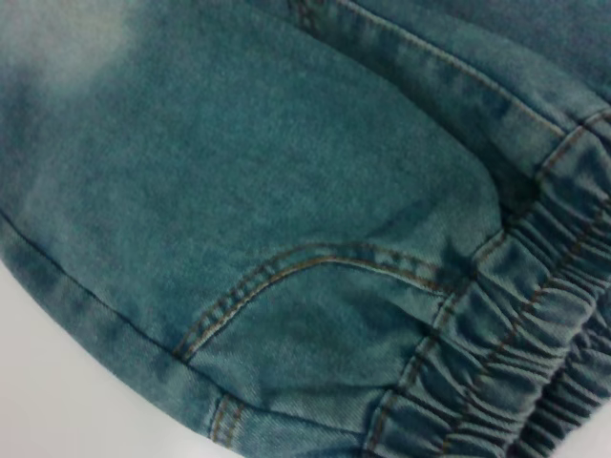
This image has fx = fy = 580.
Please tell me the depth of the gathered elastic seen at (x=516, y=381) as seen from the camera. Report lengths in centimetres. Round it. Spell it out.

Twenty-one centimetres.

